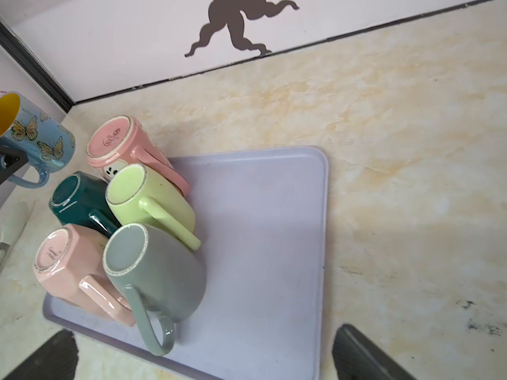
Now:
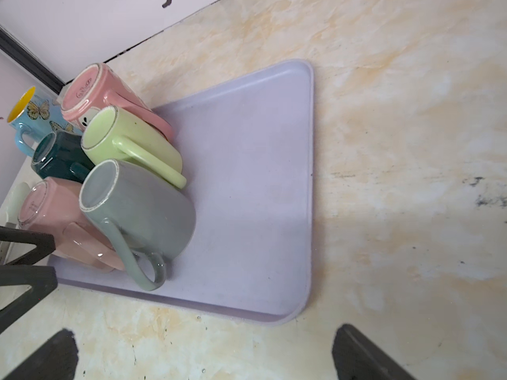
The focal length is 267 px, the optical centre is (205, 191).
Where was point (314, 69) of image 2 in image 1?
[328, 159]
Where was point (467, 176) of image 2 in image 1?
[460, 298]
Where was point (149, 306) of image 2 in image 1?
[152, 366]
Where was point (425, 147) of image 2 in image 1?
[425, 261]
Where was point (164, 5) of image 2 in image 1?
[186, 55]
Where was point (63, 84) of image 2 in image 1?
[72, 103]
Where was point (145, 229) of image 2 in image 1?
[163, 295]
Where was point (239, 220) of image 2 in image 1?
[249, 294]
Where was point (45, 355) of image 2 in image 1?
on the gripper
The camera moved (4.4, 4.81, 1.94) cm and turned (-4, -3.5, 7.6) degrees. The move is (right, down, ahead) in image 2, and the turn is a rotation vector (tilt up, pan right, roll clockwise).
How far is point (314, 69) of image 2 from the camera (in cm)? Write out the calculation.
Match in image 1: (328, 159)
Lens distortion: small, but non-square pixels can throw off triangulation
Depth by eye ≈ 31.3 cm
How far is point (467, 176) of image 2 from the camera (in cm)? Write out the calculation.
Match in image 1: (460, 298)
Lens distortion: small, but non-square pixels can throw off triangulation
Depth by eye ≈ 19.2 cm
